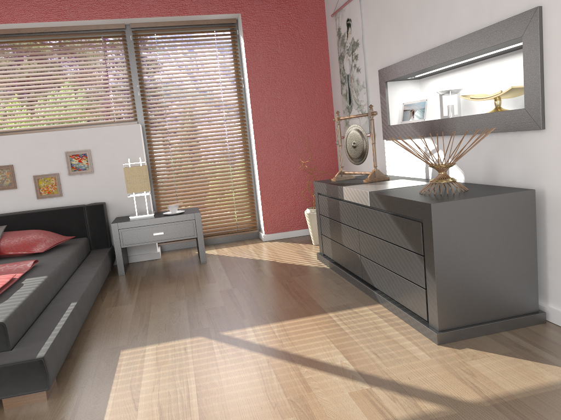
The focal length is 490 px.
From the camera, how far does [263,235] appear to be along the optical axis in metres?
4.63

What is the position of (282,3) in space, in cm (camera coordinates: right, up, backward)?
(2, 190, -444)

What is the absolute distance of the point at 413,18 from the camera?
303 centimetres

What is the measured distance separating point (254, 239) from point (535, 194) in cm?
296

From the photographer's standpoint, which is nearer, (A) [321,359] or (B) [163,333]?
(A) [321,359]

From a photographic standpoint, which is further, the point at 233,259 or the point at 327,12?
the point at 327,12

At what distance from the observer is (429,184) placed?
234 cm

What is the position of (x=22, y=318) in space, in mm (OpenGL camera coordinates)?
(-1160, -488, -2181)

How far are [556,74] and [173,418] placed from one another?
2005 mm

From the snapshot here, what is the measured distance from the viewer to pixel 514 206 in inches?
82.5

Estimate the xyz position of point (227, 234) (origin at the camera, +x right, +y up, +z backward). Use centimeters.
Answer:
(-52, -24, -474)

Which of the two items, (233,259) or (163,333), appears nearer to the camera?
(163,333)

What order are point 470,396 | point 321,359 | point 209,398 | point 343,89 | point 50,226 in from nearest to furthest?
point 470,396 → point 209,398 → point 321,359 → point 50,226 → point 343,89

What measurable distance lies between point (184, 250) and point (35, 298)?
7.20 feet

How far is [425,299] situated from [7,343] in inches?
70.0

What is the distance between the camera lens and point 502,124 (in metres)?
2.32

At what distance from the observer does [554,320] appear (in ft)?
7.07

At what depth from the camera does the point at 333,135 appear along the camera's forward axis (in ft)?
15.4

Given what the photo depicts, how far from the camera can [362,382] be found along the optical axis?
5.97 feet

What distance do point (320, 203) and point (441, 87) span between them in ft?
3.76

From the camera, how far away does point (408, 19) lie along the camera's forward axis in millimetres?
3090

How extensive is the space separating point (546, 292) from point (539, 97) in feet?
2.88

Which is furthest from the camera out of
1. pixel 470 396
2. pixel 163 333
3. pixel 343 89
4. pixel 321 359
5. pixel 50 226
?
pixel 343 89
